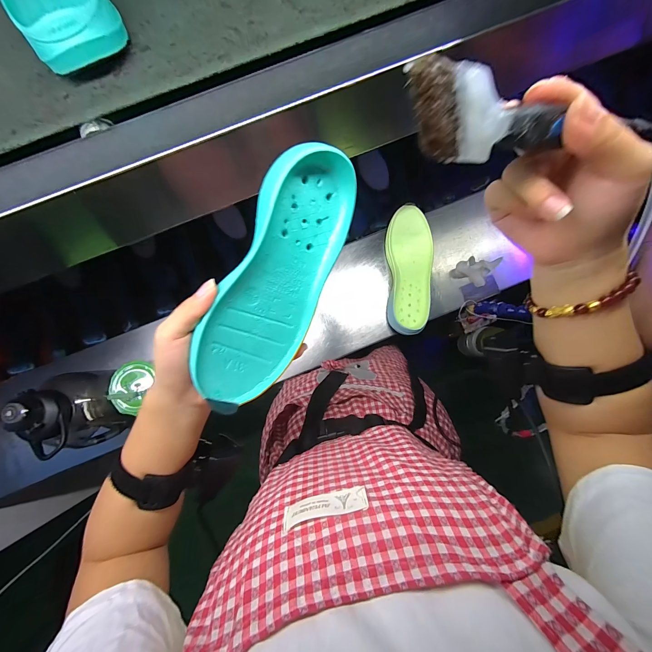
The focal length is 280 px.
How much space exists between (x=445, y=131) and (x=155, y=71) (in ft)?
0.881

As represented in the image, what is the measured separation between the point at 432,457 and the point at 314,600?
16.2cm

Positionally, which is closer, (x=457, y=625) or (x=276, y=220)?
(x=457, y=625)

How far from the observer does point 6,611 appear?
0.838 metres

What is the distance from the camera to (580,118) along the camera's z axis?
0.134m

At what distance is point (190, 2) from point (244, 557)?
46.2 cm

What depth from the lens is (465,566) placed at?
16.1 centimetres

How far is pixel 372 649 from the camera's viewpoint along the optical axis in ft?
0.466

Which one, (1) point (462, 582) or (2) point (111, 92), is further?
(2) point (111, 92)

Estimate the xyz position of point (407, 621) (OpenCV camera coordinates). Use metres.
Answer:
(0.044, 0.159, 0.149)

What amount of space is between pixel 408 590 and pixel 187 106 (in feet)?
1.260

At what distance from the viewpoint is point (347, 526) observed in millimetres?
194

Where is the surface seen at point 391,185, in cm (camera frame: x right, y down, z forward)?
(16.8, -35.9, 71.1)

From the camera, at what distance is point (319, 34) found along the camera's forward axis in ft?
0.810

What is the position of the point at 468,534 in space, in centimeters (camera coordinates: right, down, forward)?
(9.1, 13.4, 17.8)

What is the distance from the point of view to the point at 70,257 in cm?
48.8

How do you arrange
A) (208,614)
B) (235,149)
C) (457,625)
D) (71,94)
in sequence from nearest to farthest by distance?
(457,625), (208,614), (71,94), (235,149)

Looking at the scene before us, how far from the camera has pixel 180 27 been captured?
246 millimetres

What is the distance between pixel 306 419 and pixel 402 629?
0.277 m

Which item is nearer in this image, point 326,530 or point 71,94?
point 326,530

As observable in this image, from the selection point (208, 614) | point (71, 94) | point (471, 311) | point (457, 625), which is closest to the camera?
point (457, 625)

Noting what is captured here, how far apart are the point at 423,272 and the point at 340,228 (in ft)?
1.442

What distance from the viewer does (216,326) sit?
21.8cm
